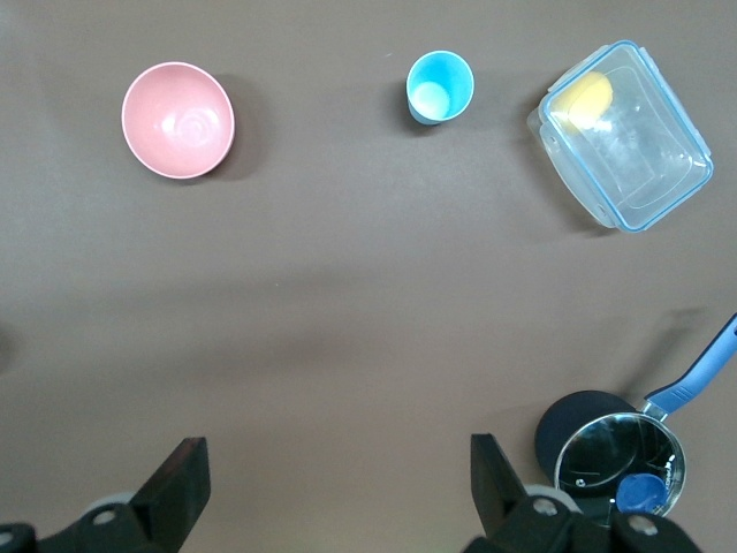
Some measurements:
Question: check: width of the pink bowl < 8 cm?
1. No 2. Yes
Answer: 1. No

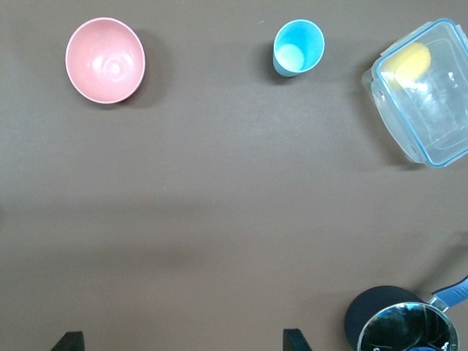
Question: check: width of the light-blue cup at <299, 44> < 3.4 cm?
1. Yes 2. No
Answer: 2. No

